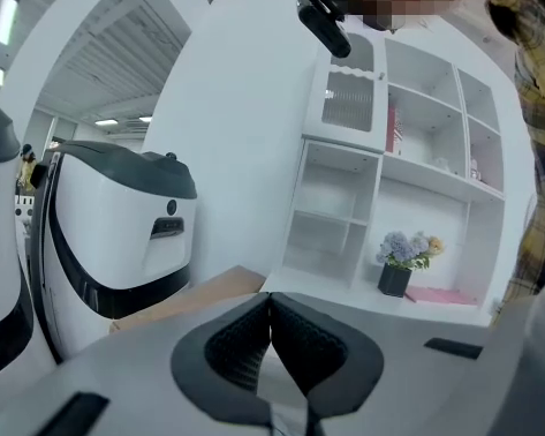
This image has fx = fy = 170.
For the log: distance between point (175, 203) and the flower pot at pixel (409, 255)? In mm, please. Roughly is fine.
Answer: I'd say 789 millimetres.
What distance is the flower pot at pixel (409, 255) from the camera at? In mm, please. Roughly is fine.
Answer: 470 millimetres or so.
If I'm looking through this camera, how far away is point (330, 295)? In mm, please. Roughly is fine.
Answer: Around 525 millimetres.
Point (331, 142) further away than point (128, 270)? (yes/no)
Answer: Yes
